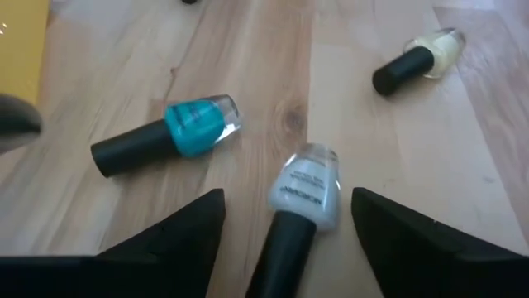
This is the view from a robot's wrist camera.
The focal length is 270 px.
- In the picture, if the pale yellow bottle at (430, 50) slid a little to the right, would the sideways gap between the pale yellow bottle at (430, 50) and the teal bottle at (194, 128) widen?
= yes
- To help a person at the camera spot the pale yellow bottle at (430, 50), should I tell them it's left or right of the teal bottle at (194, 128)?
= right
